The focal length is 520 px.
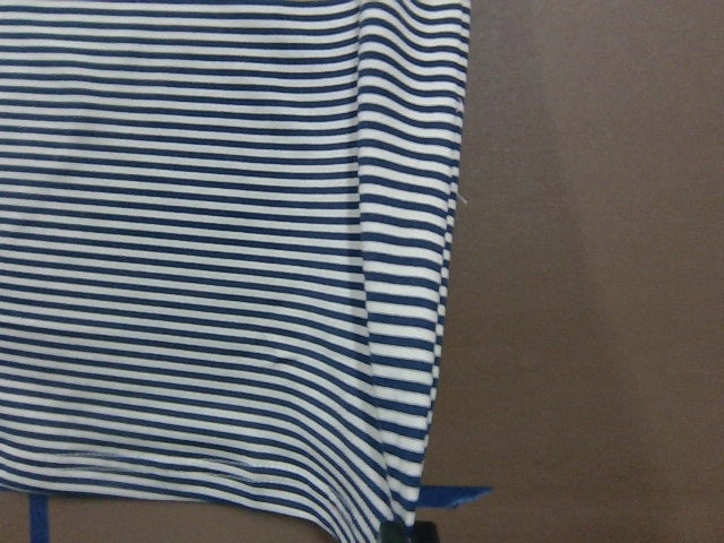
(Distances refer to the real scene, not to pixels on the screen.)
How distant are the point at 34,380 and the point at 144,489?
72mm

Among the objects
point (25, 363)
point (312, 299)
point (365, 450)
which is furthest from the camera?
point (25, 363)

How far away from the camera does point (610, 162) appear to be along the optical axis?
0.222 metres

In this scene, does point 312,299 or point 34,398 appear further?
point 34,398

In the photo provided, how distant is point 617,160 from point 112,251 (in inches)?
8.84

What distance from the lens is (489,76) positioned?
0.225m

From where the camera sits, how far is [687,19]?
217 millimetres

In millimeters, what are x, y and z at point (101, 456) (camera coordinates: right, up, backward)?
(-120, -85, -239)

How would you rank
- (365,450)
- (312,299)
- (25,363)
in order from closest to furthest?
1. (365,450)
2. (312,299)
3. (25,363)

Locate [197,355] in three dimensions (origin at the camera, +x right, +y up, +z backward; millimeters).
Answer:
(-73, -38, -232)

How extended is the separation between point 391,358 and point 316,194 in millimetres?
84

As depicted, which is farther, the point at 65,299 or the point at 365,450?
the point at 65,299

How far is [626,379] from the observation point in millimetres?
224

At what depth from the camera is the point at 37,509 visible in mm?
246

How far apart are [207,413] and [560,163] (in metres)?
0.188

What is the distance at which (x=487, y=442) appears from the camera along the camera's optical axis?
23.0 cm

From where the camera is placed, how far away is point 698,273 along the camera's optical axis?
0.721 feet

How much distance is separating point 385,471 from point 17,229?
0.650 feet

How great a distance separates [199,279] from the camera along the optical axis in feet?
0.762

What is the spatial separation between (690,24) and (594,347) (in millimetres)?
141

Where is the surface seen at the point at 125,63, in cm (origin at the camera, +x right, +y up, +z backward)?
(-10.8, 9.3, -23.6)

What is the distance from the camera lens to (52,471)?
241mm

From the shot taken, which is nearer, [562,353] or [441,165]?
[441,165]
